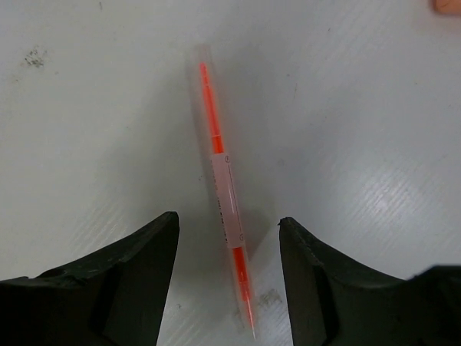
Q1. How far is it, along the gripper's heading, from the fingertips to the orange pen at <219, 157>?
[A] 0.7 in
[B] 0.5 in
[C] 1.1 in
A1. C

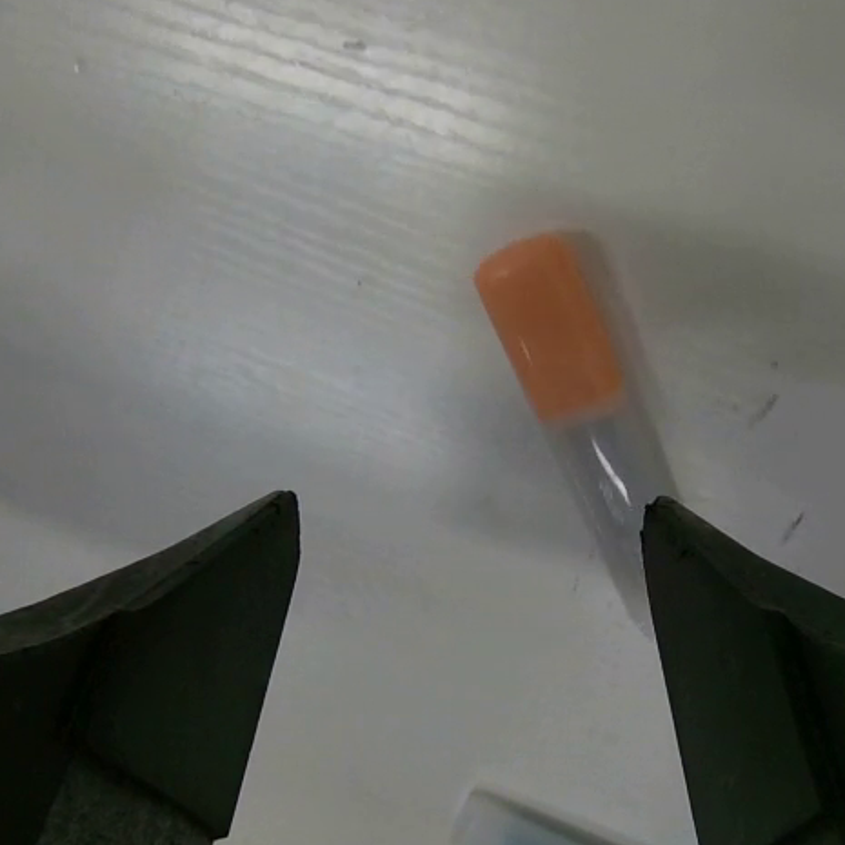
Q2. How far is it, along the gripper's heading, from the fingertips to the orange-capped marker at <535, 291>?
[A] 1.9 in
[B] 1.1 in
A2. A

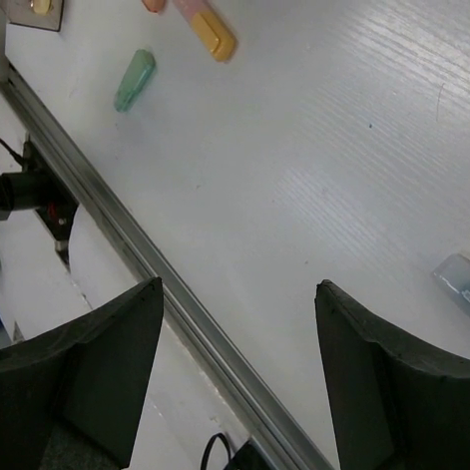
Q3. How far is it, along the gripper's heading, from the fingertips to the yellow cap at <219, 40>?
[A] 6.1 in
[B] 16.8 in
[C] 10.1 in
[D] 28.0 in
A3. C

